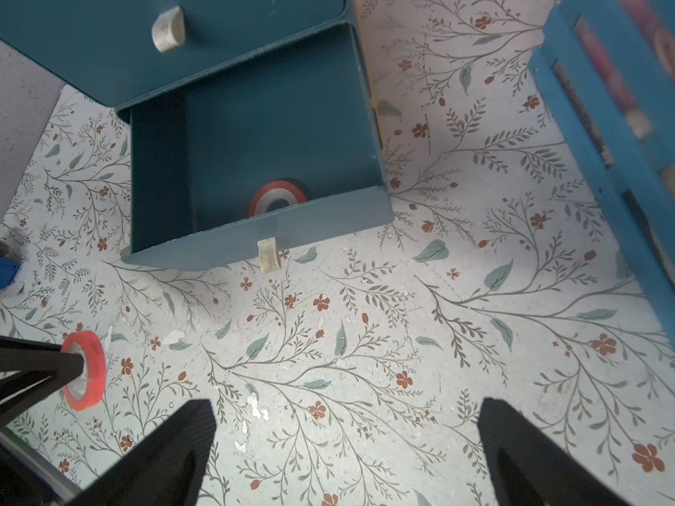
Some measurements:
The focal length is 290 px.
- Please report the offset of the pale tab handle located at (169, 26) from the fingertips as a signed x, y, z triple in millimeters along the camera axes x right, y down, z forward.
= (-94, -162, 57)
